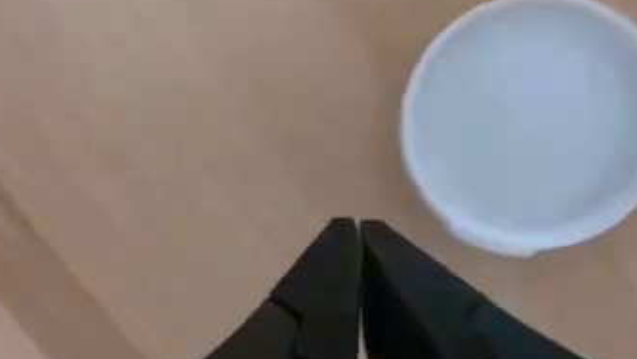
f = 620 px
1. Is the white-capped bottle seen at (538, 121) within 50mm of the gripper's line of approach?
Yes
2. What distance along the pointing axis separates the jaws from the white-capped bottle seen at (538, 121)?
0.4in
